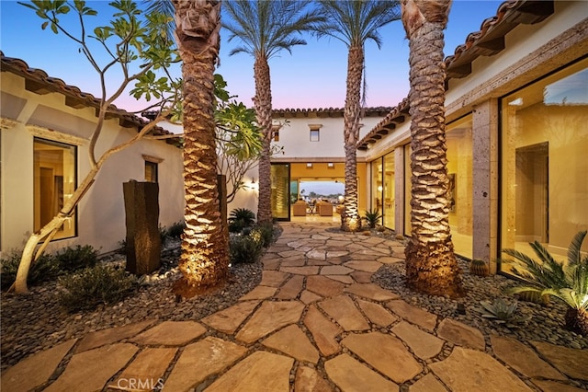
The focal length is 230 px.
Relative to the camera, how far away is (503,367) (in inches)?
84.8

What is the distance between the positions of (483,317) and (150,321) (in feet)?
14.1

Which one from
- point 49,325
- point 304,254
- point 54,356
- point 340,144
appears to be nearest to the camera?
point 54,356

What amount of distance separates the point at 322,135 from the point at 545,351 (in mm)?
13751

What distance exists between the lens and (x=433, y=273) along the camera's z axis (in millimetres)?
3615

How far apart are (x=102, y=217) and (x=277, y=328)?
6.00m

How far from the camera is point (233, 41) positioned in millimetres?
9820

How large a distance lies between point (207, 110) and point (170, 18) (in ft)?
4.72

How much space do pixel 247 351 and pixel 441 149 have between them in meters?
3.91

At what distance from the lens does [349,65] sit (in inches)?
365

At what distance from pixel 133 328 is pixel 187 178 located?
2112 mm

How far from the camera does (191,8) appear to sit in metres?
3.57

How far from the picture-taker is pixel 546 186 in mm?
5957

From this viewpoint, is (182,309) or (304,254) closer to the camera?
(182,309)

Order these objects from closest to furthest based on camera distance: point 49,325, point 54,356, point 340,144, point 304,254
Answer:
point 54,356, point 49,325, point 304,254, point 340,144

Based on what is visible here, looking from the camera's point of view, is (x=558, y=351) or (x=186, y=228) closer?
(x=558, y=351)

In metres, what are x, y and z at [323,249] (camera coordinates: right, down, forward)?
(0.88, 1.59, 6.77)

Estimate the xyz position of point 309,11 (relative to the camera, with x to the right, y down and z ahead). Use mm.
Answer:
(601, -7303, 9070)

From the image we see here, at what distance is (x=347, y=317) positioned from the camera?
3041mm

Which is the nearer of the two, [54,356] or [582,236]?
[54,356]

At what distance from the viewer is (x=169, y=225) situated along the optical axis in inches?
348

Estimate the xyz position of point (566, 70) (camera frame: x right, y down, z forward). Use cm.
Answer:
(436, -201, 366)

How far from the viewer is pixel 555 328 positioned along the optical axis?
2725 millimetres
